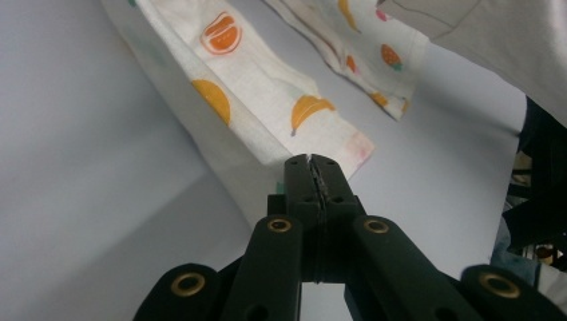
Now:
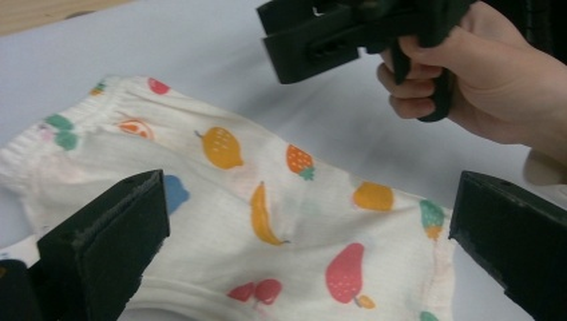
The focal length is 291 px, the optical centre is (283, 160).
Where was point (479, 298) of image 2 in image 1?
[441, 69]
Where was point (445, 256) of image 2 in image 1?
[424, 44]
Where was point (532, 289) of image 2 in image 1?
on the gripper
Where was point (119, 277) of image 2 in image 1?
on the gripper
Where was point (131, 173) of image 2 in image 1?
out of view
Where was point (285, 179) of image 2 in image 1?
out of view
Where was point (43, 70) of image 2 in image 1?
out of view
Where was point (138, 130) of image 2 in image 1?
out of view
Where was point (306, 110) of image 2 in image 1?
out of view
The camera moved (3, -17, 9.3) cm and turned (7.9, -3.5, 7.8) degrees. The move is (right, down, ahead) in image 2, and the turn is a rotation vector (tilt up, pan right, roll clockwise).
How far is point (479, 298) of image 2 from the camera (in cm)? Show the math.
Match in image 1: (441, 69)
Lens distortion: small
With the camera's turn undone = (441, 69) rotated by (-7.9, 3.5, -7.8) degrees = (447, 88)
Disparity in y = 88 - 298 = -210 px
Pixels from centre = 88 - 160 = -72 px
Depth = (focal length · move down - pixels from centre · move ahead) / disparity = (291 · (-17) - (-72) · 9.3) / (-210) = (-4947 - (-669.6)) / (-210) = -4277.4 / (-210) = 20.4 cm
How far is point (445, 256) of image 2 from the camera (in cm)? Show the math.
Match in image 1: (424, 44)
Lens distortion: small
With the camera's turn undone = (424, 44) rotated by (-7.9, 3.5, -7.8) degrees = (425, 67)
Disparity in y = 67 - 256 = -189 px
Pixels from centre = 67 - 160 = -93 px
Depth = (focal length · move down - pixels from centre · move ahead) / disparity = (291 · (-17) - (-93) · 9.3) / (-189) = (-4947 - (-864.9)) / (-189) = -4082.1 / (-189) = 21.6 cm
